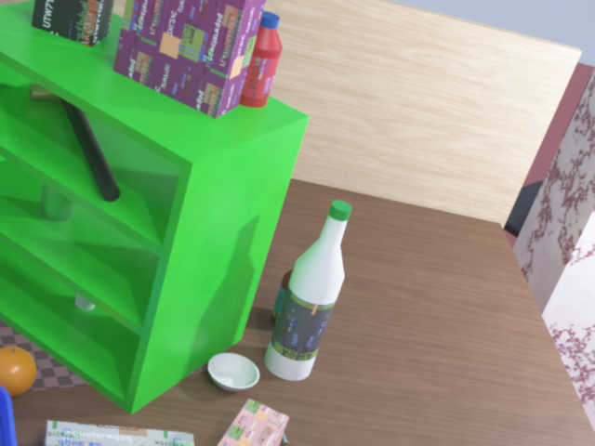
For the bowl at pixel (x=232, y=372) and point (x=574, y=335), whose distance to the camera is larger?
point (x=574, y=335)
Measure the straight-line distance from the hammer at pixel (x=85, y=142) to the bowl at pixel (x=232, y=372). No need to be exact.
0.4 m
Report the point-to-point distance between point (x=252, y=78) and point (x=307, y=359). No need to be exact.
0.5 m
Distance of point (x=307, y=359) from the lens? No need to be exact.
1.5 m
